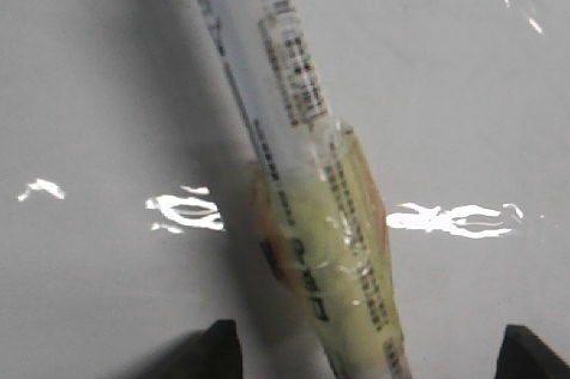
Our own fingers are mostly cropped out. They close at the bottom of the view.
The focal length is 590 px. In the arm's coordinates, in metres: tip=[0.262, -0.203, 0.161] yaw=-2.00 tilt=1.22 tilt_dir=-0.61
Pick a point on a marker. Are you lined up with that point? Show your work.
Marker: pixel (313, 208)
Going straight down, the gripper lands at: (371, 364)
Offset right in the picture ~ -0.024 m
Offset up in the picture ~ 0.013 m
Picture right, in the arm's axes = (cos(yaw), sin(yaw)) = (cos(-2.00), sin(-2.00)) = (-0.416, -0.909)
Picture up, in the arm's axes = (-sin(yaw), cos(yaw)) = (0.909, -0.416)
Move = offset right * picture right + offset up * picture up = -0.024 * (-0.416, -0.909) + 0.013 * (0.909, -0.416) = (0.022, 0.016) m
Target = tip + move = (0.262, -0.203) + (0.022, 0.016) = (0.284, -0.187) m
Length of the move = sqrt(0.022**2 + 0.016**2) = 0.027 m
Lined up (within 0.02 m)? 0.027 >= 0.02, so no
